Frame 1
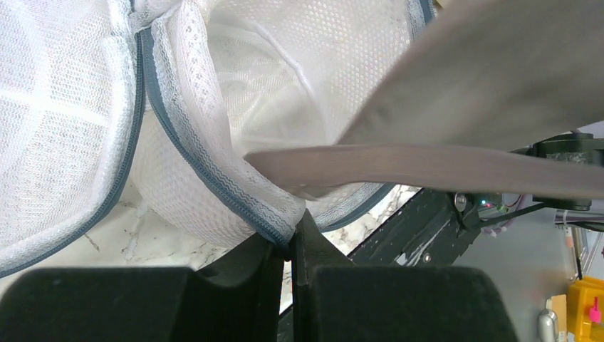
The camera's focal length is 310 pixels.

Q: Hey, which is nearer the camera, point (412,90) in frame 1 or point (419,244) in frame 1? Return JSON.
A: {"result": "point (412,90) in frame 1"}
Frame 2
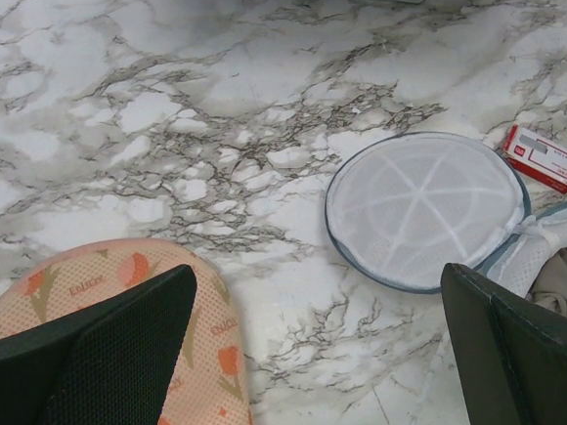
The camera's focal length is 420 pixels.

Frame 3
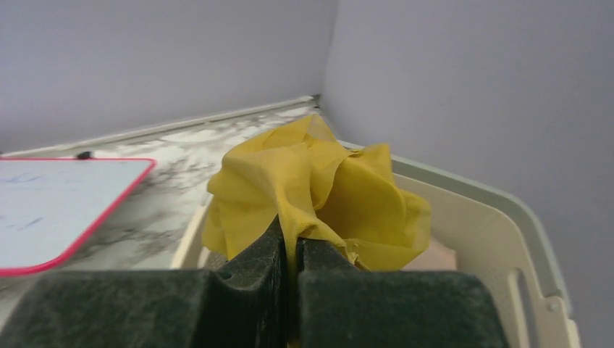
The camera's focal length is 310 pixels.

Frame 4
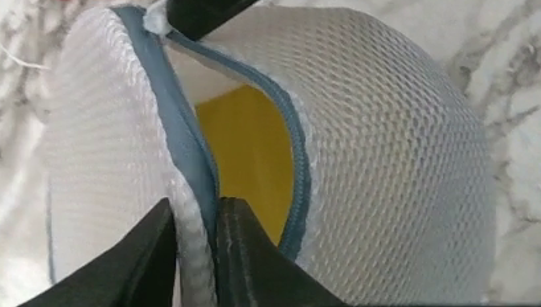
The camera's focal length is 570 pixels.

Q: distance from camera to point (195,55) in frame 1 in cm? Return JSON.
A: {"result_cm": 11.5}
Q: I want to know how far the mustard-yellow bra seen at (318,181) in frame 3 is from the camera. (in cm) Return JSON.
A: {"result_cm": 14.8}
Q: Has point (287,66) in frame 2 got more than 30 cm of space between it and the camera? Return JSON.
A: {"result": true}
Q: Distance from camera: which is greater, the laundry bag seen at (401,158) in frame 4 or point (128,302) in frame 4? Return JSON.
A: {"result": "laundry bag seen at (401,158) in frame 4"}
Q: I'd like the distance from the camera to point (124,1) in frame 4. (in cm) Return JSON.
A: {"result_cm": 32.8}
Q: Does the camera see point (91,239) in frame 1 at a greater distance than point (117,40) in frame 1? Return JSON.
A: {"result": true}
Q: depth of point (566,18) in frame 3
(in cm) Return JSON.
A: {"result_cm": 31.3}
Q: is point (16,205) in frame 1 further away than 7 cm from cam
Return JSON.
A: {"result": true}
